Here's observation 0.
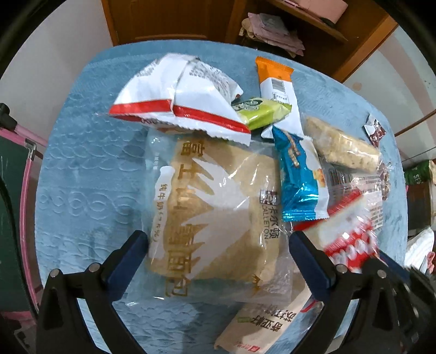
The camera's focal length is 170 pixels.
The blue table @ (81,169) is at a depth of 0.148m.
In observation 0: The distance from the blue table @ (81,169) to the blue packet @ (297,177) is 0.233m.
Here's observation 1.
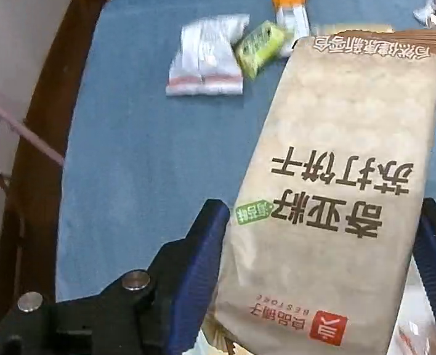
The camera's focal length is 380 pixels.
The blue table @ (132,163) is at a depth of 0.404m.
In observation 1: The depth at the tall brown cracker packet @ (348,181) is 0.110m.
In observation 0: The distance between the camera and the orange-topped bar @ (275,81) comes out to 0.193m.
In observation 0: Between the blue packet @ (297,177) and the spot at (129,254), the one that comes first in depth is the spot at (129,254).
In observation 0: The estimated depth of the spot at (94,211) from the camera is 0.143m.
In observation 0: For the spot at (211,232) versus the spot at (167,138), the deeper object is the spot at (167,138).
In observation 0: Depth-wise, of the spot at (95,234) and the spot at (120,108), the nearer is the spot at (120,108).
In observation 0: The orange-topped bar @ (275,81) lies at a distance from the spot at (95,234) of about 0.296m.
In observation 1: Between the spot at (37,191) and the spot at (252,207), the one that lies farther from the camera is the spot at (37,191).
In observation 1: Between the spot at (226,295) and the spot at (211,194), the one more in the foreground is the spot at (226,295).
